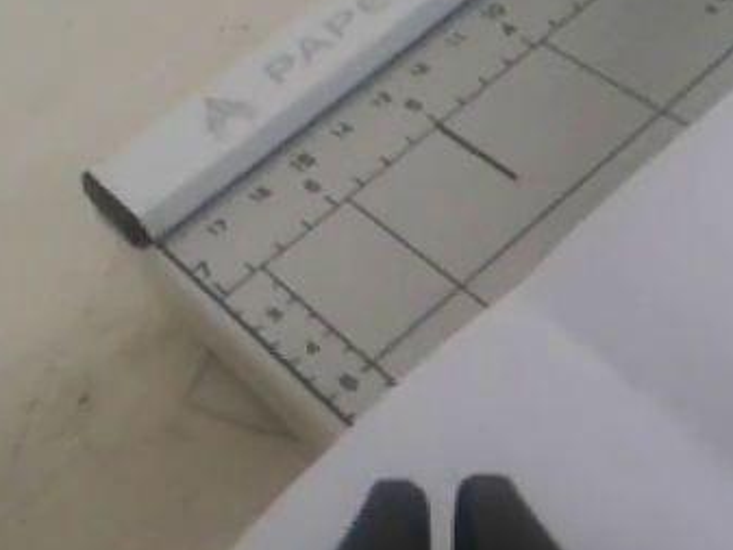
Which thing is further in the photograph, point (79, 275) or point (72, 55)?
point (72, 55)

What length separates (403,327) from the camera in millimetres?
173

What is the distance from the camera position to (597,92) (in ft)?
0.638

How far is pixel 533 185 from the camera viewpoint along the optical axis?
0.607 ft

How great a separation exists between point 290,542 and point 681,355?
6.6 centimetres

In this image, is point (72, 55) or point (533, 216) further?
point (72, 55)

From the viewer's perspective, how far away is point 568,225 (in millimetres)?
179

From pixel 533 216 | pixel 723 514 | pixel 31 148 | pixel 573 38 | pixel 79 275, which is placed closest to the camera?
pixel 723 514

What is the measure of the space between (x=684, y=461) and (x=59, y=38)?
21.8 centimetres

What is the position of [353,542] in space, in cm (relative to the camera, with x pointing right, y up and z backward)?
(-0.1, -2.5, -9.8)

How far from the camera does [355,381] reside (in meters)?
0.169

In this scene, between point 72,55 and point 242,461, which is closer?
point 242,461

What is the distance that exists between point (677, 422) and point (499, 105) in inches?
2.90

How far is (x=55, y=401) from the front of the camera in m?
0.226

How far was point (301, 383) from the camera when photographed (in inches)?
6.77

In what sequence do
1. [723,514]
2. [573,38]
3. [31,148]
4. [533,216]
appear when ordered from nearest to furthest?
[723,514] → [533,216] → [573,38] → [31,148]

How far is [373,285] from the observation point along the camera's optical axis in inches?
7.06

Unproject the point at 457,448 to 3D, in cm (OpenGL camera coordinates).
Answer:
(1.4, -2.6, -15.7)

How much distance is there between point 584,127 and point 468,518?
105 millimetres

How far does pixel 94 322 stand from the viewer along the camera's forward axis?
0.237 meters

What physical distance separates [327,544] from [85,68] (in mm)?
177

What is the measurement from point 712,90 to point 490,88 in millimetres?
41

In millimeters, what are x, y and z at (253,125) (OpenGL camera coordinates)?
(-21, 28, -197)
